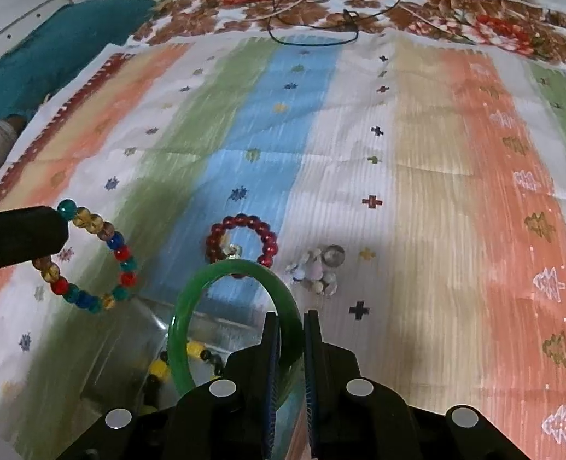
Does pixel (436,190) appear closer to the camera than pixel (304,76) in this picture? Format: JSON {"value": true}
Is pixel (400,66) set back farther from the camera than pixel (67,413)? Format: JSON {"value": true}
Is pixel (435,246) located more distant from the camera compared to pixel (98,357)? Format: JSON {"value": true}
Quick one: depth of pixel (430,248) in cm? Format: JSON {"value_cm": 28.3}
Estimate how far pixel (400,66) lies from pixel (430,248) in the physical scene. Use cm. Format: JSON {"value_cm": 36.3}
